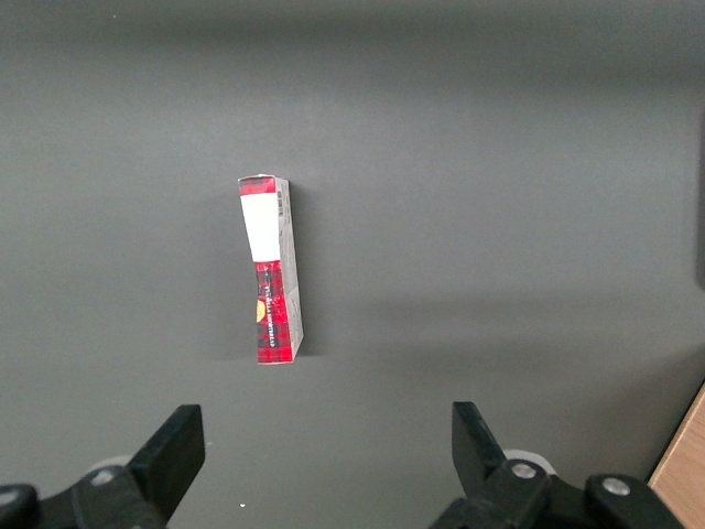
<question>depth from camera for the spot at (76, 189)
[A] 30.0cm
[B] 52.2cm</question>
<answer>B</answer>
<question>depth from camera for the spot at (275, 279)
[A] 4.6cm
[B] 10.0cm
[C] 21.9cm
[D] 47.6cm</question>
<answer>D</answer>
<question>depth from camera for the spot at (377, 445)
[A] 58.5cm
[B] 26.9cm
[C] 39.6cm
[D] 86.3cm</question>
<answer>A</answer>
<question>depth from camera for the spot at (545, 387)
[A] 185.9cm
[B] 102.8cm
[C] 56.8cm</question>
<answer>C</answer>
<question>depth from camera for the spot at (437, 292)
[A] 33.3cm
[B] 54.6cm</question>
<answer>B</answer>
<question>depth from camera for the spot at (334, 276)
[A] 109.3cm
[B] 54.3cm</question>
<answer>B</answer>
